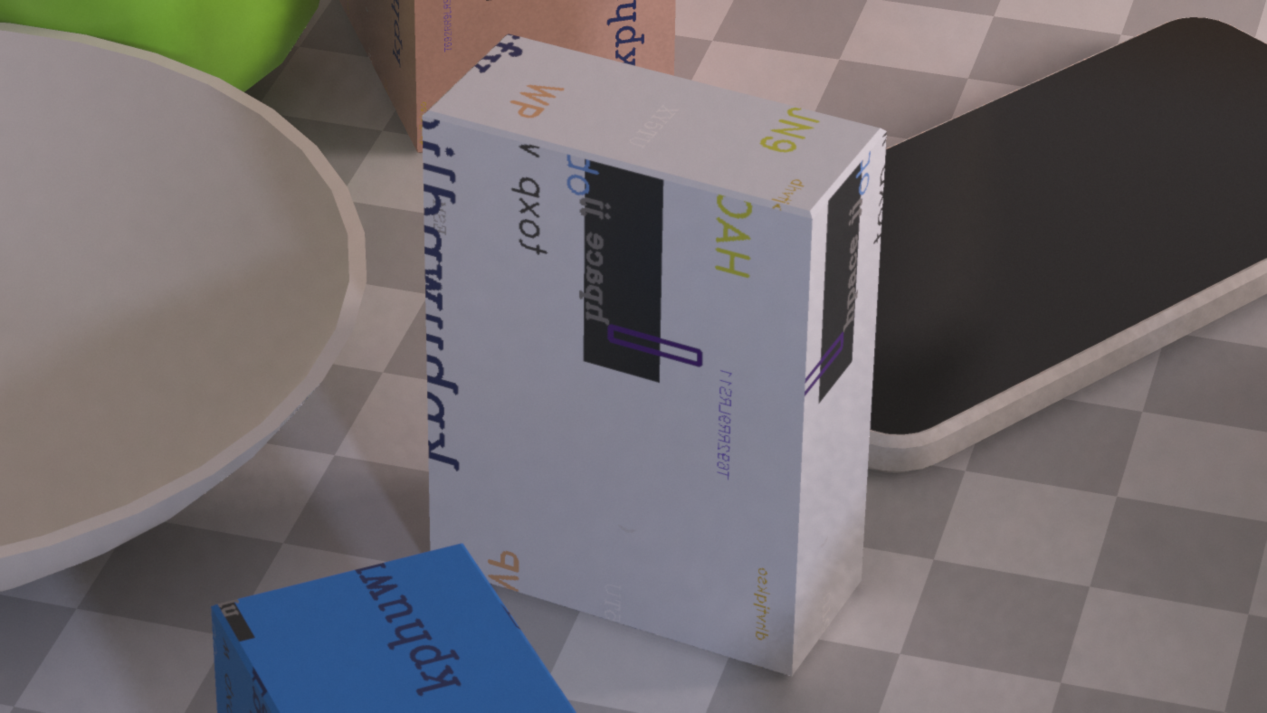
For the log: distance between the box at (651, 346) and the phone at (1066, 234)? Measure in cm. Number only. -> 14.7
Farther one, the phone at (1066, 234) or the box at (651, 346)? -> phone
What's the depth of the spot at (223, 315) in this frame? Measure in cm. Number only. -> 72.6
